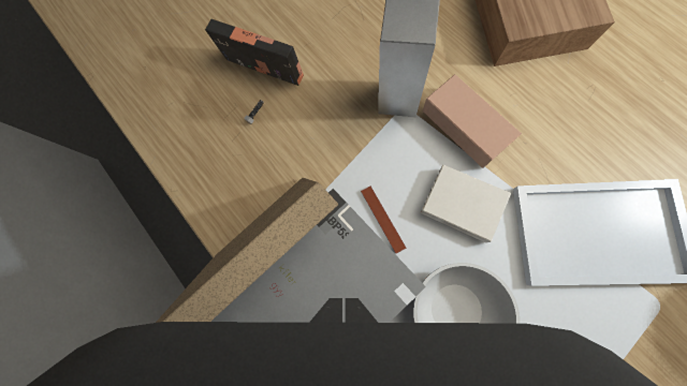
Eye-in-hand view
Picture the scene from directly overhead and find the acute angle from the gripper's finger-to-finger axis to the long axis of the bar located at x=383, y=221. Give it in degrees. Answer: Approximately 62 deg
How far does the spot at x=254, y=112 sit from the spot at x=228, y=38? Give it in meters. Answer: Approximately 0.073 m
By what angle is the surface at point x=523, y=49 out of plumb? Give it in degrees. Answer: Approximately 0 deg
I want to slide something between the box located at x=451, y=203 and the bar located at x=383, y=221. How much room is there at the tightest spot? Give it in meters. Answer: Approximately 0.028 m
